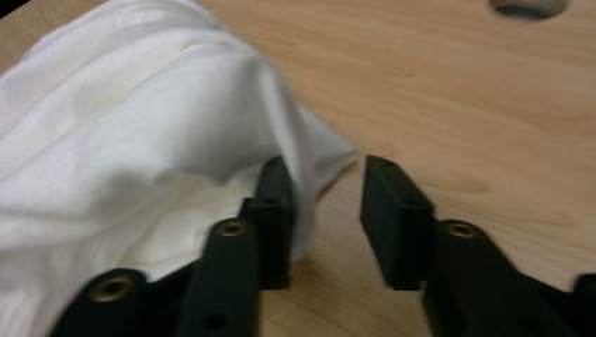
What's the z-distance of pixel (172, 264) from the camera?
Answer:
14.0 centimeters
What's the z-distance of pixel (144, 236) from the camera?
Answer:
15.1 centimeters
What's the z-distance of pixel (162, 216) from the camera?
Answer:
14.8 centimeters
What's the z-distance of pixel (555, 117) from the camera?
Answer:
17.0 centimeters
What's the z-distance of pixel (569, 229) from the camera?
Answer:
13.8 centimeters
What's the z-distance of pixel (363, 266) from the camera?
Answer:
14.4 centimeters
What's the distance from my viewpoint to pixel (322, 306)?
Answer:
13.7 centimeters
